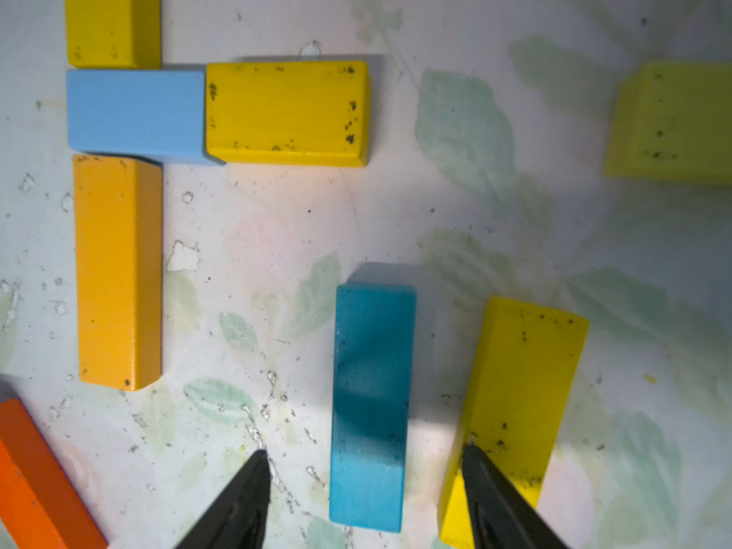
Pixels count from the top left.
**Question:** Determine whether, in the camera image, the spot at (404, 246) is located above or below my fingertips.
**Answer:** above

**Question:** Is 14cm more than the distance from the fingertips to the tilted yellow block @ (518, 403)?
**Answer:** yes

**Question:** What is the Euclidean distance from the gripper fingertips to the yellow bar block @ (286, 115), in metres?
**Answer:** 0.109m

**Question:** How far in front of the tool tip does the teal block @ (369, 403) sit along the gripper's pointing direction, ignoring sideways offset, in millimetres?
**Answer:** 19mm

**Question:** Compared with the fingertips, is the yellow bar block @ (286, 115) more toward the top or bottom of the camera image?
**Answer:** top

